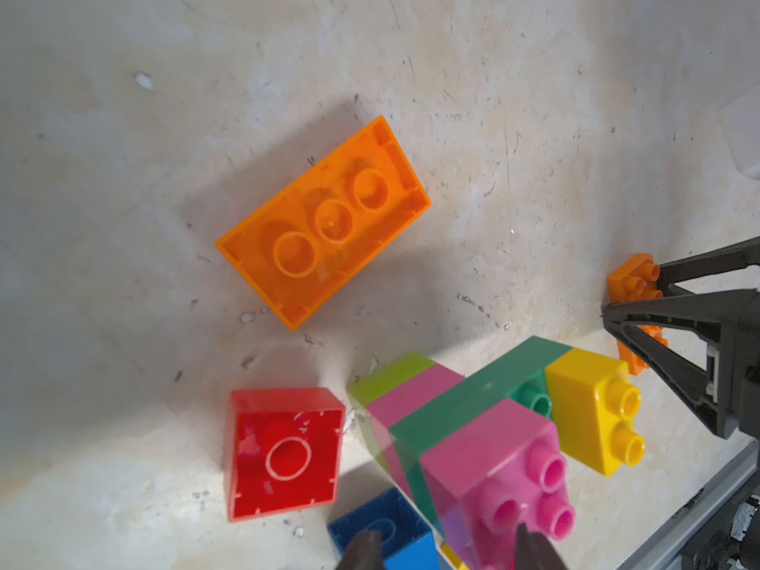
- Scanning the photo from top to bottom, which of the red brick at pixel (285, 455) or the long orange brick at pixel (325, 223) would you reach first?
1. the red brick 2. the long orange brick
- 2. the long orange brick
- Which side of the red brick at pixel (285, 455) do I put my fingers on to slide it closer to the gripper, left or right, in the camera view?
1. left 2. right
- 1. left
